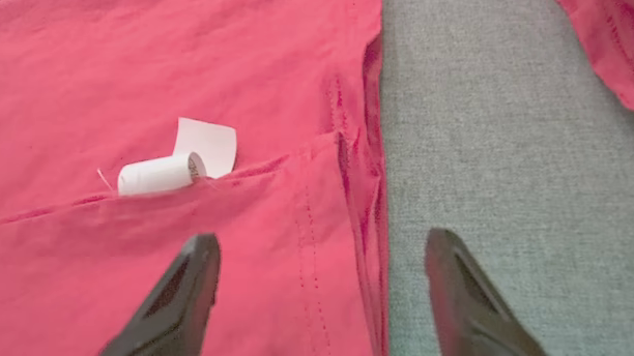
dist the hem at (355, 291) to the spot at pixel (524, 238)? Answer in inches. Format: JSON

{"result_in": 2.3}

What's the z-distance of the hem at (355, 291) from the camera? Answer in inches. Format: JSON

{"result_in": 5.6}

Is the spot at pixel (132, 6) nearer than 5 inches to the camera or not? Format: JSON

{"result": false}

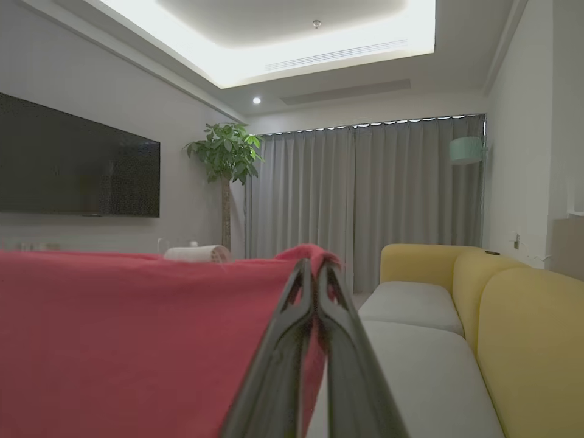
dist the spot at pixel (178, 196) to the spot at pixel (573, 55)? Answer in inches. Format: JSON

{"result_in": 126.7}

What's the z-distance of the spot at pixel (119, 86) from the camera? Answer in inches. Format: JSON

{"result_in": 107.3}

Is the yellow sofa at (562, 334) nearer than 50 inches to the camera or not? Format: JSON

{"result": true}

